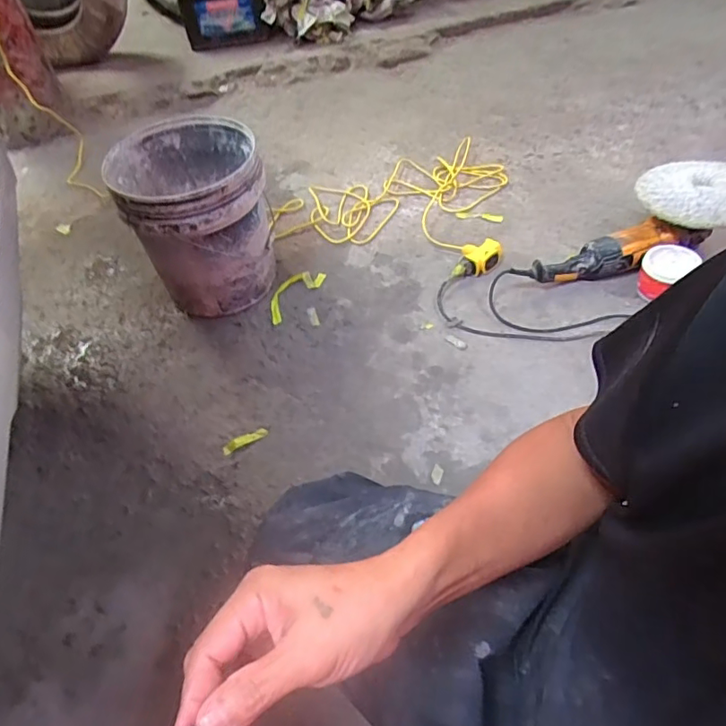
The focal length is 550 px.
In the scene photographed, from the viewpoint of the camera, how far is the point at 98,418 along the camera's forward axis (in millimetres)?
1039

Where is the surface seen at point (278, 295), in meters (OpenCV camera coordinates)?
(-0.187, -0.149, 1.207)

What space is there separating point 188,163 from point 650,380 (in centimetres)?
111.1

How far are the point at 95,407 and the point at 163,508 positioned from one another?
0.27 m

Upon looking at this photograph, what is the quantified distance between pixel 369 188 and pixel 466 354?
608 millimetres

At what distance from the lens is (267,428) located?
1.01m

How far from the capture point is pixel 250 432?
1.01 meters

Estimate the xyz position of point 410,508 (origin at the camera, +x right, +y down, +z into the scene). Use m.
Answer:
(0.046, 0.140, 0.524)

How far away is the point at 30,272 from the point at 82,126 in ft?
2.22

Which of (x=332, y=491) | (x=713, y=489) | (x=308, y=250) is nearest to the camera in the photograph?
(x=713, y=489)

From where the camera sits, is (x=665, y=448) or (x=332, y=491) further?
(x=332, y=491)

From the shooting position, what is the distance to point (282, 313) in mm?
1185

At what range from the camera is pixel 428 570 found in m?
0.33

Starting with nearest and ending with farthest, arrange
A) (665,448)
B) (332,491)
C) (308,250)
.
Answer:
(665,448) < (332,491) < (308,250)

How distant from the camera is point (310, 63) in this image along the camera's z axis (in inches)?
70.91

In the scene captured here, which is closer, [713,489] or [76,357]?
[713,489]

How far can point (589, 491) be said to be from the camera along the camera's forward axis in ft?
1.33

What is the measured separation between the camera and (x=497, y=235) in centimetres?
129.5

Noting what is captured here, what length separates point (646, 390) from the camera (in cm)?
28.0

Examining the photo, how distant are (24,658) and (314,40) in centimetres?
187.0

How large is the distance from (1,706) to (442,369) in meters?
0.85

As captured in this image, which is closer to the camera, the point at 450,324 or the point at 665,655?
the point at 665,655

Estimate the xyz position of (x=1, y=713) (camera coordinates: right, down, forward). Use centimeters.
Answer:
(-49.3, 47.7, 74.4)
